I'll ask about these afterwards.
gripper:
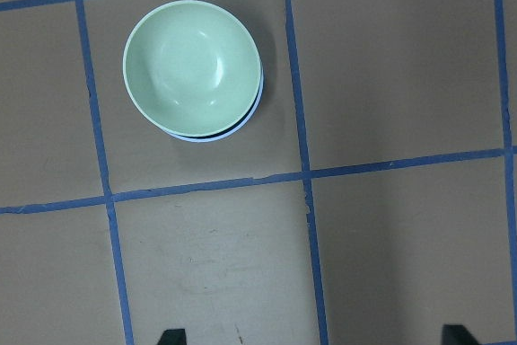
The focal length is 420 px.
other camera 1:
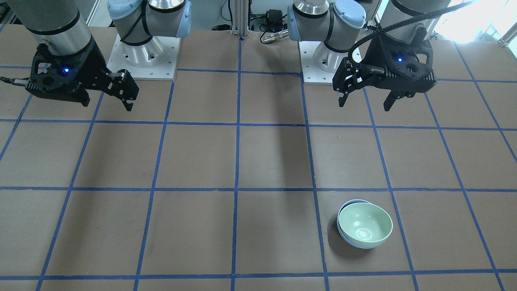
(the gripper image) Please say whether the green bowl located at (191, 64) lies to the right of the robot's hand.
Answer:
No.
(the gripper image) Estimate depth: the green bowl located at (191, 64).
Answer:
About 18.8 inches.
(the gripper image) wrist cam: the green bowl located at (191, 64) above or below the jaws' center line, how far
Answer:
6.3 inches up.
